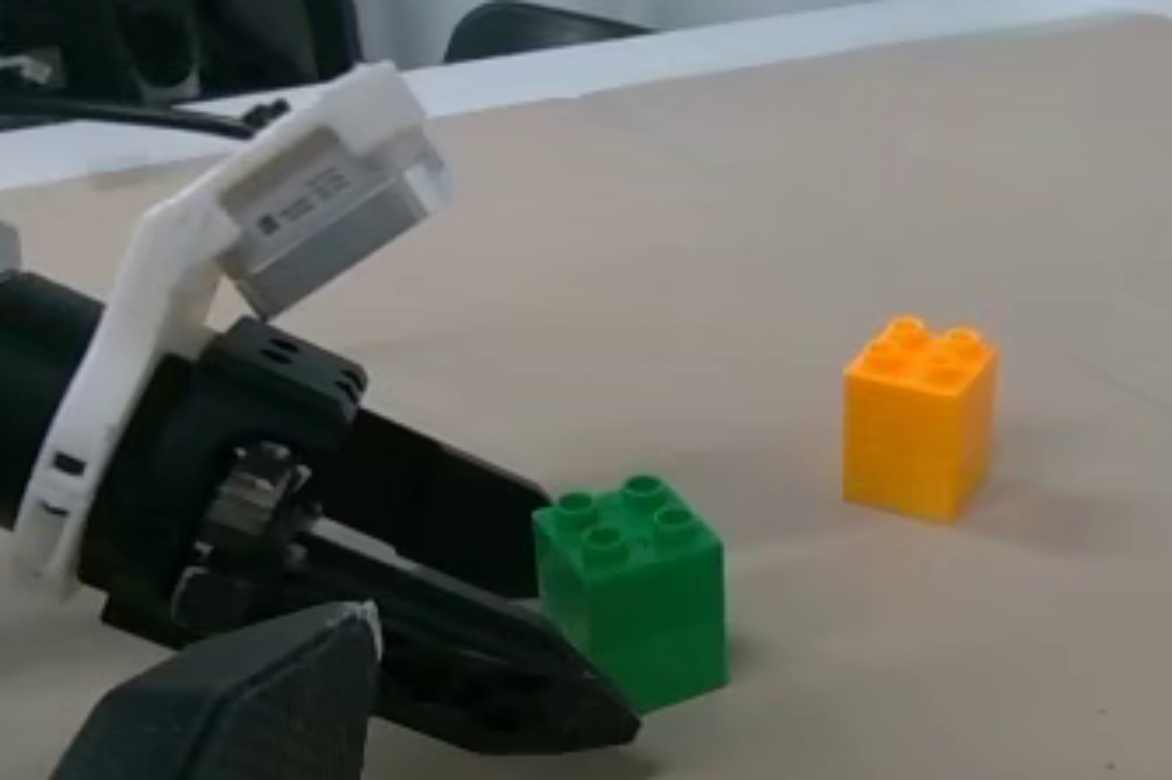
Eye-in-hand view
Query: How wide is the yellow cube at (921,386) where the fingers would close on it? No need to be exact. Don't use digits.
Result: four centimetres
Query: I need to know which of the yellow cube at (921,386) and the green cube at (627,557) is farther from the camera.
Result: the yellow cube
